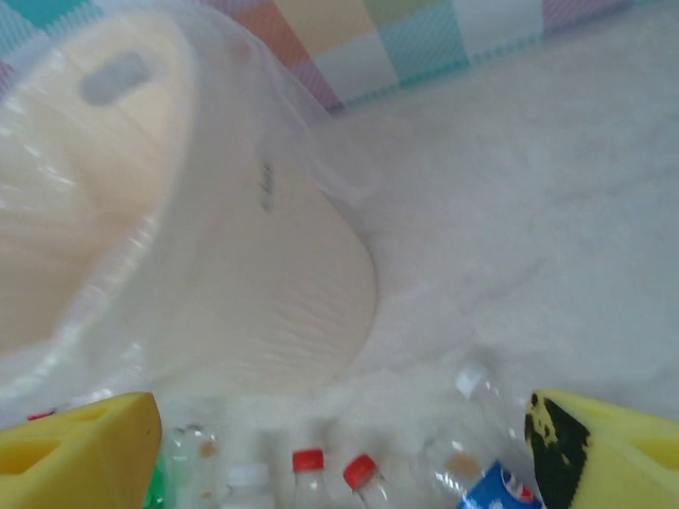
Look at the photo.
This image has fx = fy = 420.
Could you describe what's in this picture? A white bin with a clear plastic liner stands on a pale surface beside a colourful checked cloth, with several plastic bottles and two yellow gripper fingers along the bottom.
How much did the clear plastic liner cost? The photo can't tell me that.
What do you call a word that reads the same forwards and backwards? A palindrome.
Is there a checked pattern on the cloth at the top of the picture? Yes, there is.
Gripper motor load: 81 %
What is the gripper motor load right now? The gripper motor load is 81 %.
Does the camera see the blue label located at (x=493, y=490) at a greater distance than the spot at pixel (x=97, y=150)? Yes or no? no
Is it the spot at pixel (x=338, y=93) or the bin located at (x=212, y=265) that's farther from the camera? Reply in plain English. The spot at pixel (x=338, y=93) is more distant.
